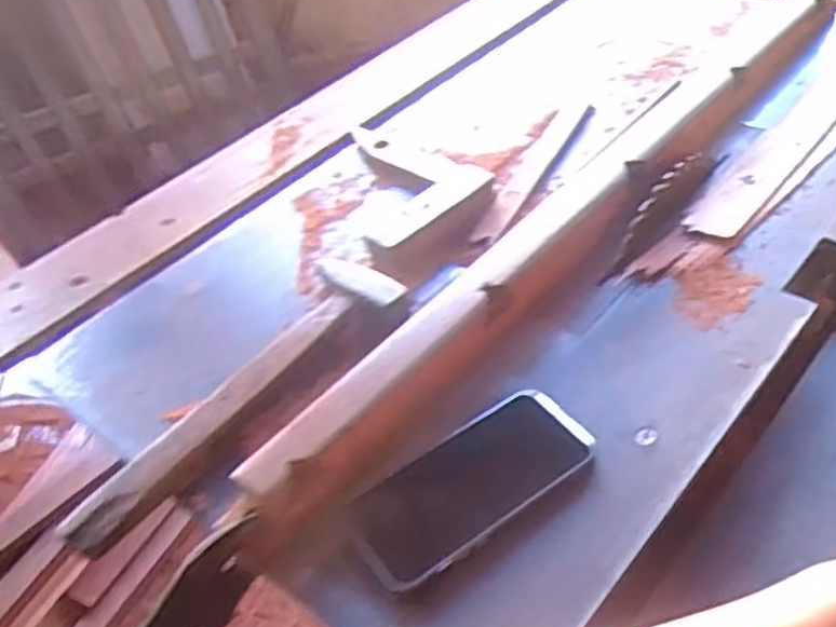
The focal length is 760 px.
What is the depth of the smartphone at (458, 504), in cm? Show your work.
Opposite edges: (363, 562), (573, 419)
Actual size parallel to the image plane ≈ 16.6 cm
Size in pixels = √((573 − 363)² + (562 − 419)²) = 254 px
Depth = focal length × actual size ÷ size in pixels = 760 × 16.6 ÷ 254 = 49.7 cm
